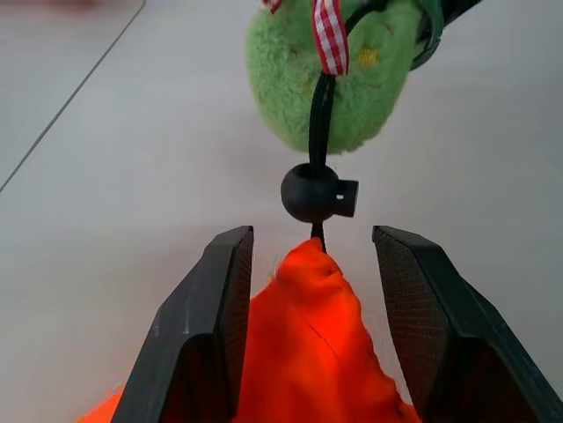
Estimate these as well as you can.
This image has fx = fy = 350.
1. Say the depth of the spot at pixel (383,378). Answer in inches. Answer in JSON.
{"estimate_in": 3.1}
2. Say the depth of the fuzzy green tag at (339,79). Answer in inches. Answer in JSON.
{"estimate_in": 3.6}
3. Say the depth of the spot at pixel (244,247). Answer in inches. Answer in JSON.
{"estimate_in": 4.2}
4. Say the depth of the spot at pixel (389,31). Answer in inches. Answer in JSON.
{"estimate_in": 3.8}
